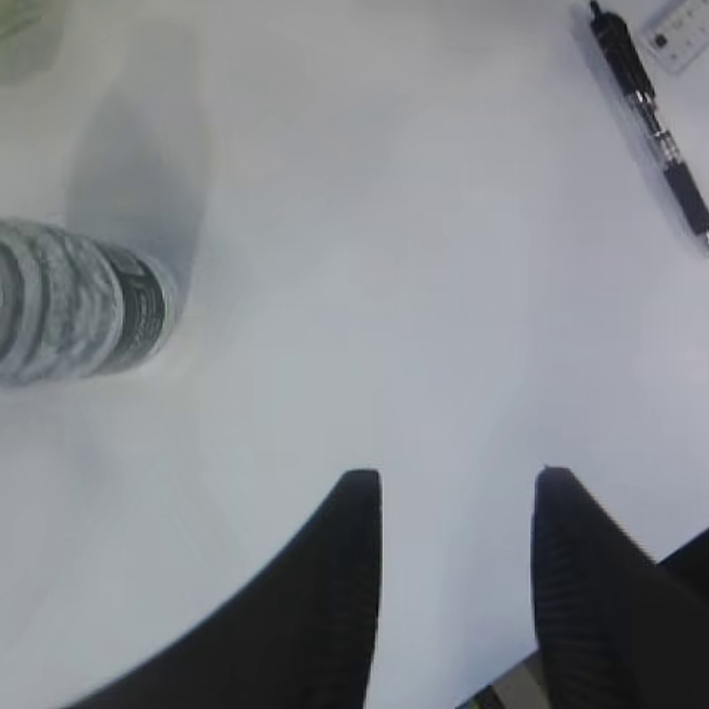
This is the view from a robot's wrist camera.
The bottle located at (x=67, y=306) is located 18 cm from the end effector's fingertips.
